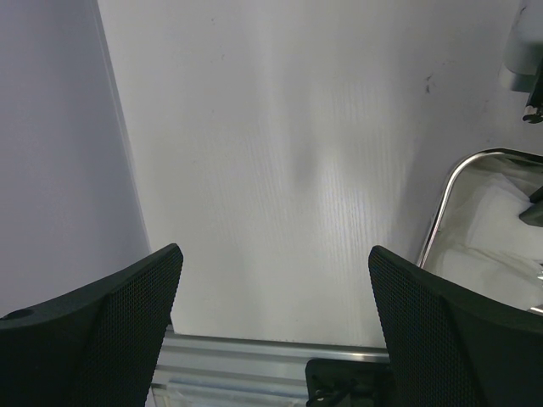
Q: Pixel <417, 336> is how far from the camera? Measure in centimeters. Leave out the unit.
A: 9.9
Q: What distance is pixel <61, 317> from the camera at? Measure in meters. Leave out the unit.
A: 0.069
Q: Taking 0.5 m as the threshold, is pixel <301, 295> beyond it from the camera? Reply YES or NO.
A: NO.
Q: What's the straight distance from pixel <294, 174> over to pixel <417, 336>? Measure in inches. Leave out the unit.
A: 8.5
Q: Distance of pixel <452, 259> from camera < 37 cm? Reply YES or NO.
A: YES.
